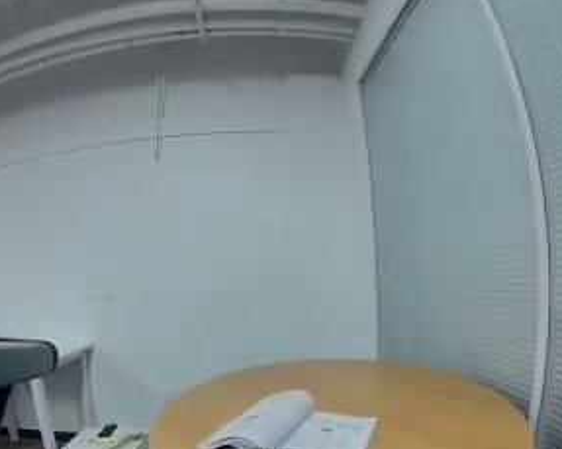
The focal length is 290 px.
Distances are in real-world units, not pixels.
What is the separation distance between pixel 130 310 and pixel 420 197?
191.5cm

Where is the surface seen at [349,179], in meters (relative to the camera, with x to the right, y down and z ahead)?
(0.501, -0.341, 2.208)

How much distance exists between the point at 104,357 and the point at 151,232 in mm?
961

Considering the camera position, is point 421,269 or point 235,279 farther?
point 235,279

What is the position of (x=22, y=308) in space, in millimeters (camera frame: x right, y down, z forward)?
(-1980, 521, 1761)

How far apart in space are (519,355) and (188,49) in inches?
114.89

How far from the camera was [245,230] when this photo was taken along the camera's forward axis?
205.7cm

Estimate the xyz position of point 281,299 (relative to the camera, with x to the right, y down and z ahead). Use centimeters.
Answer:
(0.1, 50.1, 196.2)

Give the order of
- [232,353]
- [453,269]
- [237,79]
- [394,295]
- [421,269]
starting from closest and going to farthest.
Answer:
[453,269] < [421,269] < [394,295] < [232,353] < [237,79]

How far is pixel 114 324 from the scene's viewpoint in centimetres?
181.6

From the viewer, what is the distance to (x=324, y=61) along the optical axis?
248.9cm

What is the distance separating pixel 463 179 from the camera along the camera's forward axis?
108.1cm

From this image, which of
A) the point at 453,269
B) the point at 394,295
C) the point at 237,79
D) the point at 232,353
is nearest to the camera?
the point at 453,269

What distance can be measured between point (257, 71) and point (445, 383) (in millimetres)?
2480

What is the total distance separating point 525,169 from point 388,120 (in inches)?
40.08

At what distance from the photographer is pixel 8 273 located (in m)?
1.812

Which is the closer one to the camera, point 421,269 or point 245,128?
point 421,269

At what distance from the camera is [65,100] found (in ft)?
7.181

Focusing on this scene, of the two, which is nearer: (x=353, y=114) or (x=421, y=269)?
(x=421, y=269)

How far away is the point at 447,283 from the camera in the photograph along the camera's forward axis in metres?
1.116

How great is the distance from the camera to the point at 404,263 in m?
1.471

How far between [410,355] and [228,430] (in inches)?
44.34

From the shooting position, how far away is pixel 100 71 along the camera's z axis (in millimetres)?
2279
